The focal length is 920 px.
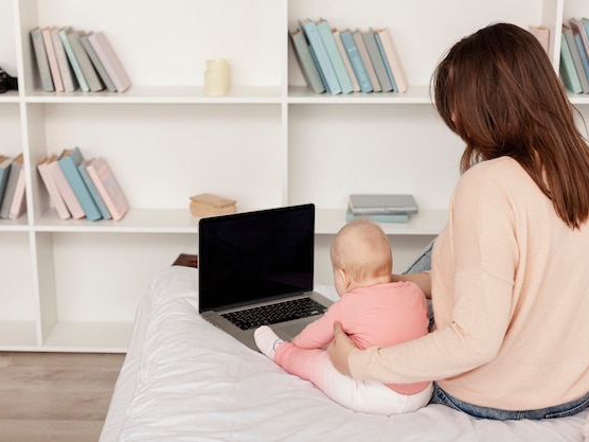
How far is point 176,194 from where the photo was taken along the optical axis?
130 inches

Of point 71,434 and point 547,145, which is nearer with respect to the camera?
point 547,145

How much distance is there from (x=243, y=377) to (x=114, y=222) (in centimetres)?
147

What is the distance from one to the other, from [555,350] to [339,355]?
15.2 inches

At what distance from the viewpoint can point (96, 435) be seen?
105 inches

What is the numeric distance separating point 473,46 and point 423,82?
5.30ft

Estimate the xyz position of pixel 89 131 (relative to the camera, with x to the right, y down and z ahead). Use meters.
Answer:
(-0.73, -0.32, 3.25)

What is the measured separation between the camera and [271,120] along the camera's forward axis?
3.24m

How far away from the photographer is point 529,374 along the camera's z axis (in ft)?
5.38

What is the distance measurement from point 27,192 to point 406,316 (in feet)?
5.76

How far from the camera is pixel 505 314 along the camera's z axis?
4.92 ft

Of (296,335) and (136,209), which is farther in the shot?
(136,209)

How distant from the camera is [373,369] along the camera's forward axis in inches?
62.9

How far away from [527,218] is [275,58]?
5.89 ft

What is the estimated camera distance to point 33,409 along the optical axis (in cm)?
282

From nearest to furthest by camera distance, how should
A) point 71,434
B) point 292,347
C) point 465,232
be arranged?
point 465,232
point 292,347
point 71,434

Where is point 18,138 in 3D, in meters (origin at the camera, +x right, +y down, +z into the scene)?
(-0.99, -0.30, 3.27)

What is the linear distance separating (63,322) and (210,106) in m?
1.00

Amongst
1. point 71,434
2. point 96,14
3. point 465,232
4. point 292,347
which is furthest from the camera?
point 96,14

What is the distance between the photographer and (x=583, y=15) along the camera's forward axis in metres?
3.11

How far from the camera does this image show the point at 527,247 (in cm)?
153

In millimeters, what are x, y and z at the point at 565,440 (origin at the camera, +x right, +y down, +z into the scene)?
(472, 382, 1604)

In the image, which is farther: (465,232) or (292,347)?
(292,347)
